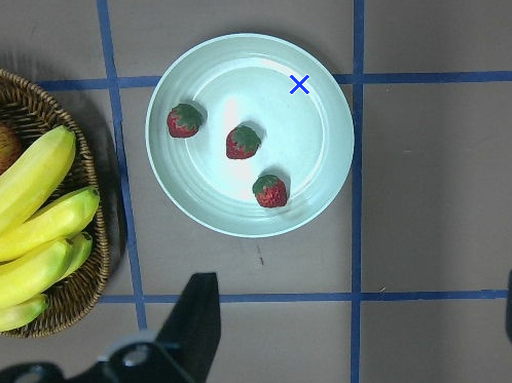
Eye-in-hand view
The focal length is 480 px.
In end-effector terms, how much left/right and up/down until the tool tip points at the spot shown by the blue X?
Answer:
0.045 m to the left / 0.052 m up
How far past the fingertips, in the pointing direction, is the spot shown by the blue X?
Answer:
0.311 m
